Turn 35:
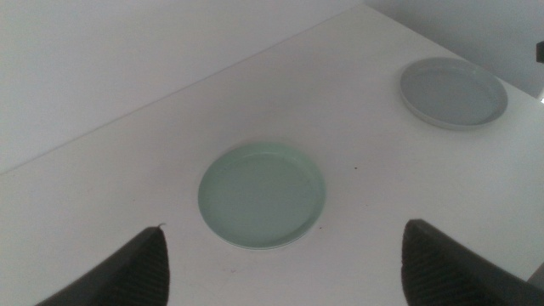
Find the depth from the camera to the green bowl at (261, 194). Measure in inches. roughly 22.4 in
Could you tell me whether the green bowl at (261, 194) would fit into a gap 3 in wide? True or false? false
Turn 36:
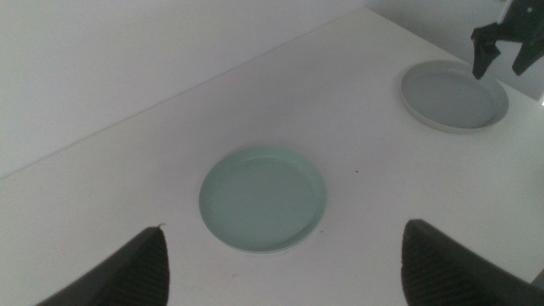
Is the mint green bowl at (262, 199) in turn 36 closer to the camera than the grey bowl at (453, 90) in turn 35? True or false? true
